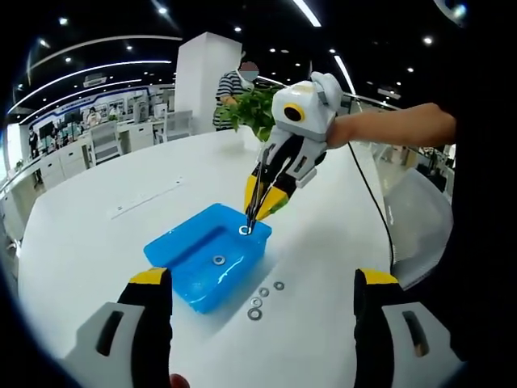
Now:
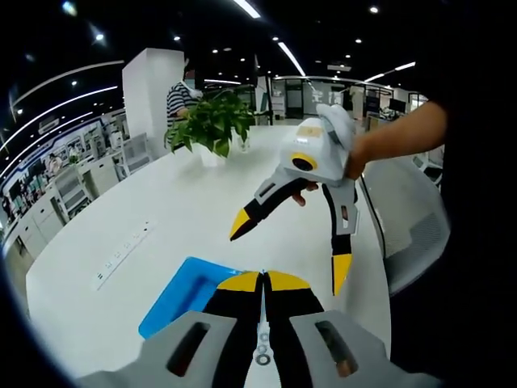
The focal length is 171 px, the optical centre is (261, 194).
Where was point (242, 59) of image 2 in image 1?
[297, 64]
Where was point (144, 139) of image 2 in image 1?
[188, 116]
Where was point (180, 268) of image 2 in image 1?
[203, 211]
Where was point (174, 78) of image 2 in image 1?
[229, 66]
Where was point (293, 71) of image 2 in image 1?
[344, 87]
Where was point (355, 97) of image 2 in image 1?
hidden
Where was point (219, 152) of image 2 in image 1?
[261, 138]
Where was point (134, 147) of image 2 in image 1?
[177, 121]
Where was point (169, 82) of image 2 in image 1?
[223, 68]
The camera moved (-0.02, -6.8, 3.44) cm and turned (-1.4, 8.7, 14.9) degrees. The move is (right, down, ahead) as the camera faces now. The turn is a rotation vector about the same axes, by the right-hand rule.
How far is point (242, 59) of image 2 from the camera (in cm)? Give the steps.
Match in image 1: (297, 64)
Lens distortion: too large to triangulate
Estimated depth: about 374.1 cm
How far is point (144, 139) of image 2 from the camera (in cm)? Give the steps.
Match in image 1: (188, 116)
Lens distortion: too large to triangulate
Estimated depth: about 202.4 cm
